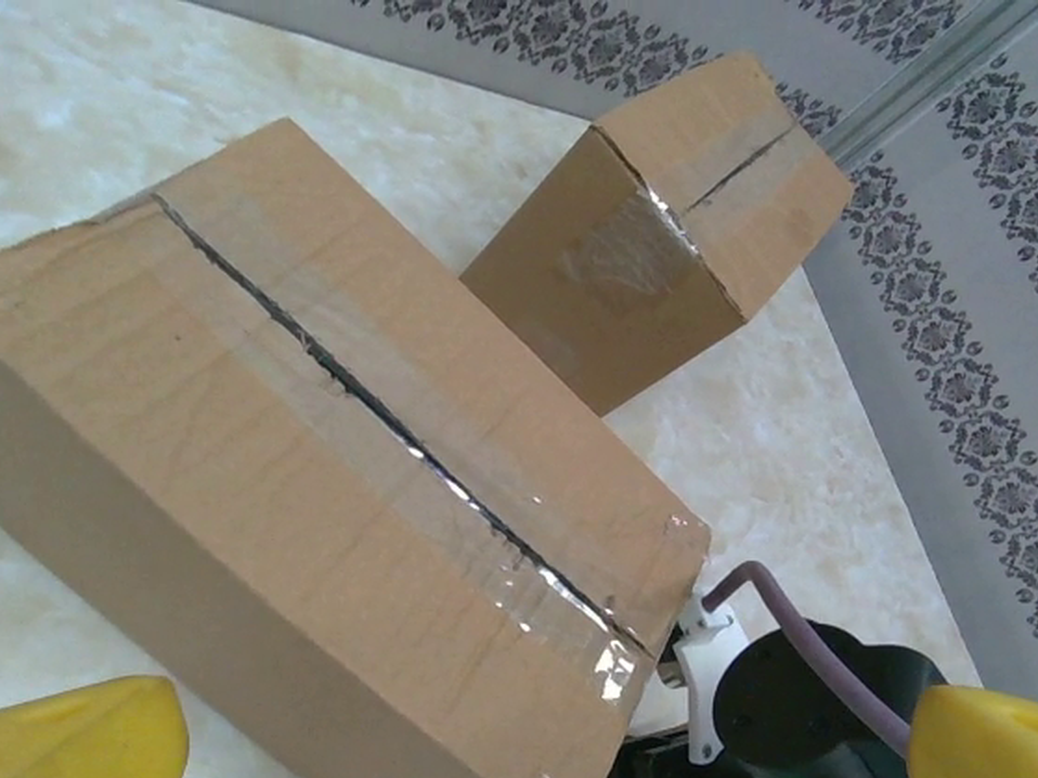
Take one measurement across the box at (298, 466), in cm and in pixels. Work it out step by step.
Physical size ≈ 22.7 cm
Edge pixels: (48, 233), (611, 759)
Apparent size = √((611 - 48)² + (759 - 233)²) = 770 px
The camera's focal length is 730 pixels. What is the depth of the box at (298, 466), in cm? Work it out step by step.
Depth = focal length · physical size / apparent size = 730 · 22.7 / 770 = 21.5 cm
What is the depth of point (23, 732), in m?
0.074
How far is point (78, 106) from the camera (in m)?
0.402
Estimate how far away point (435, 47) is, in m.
0.562
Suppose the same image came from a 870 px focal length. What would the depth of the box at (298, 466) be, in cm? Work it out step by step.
Depth = focal length · physical size / apparent size = 870 · 22.7 / 770 = 25.6 cm
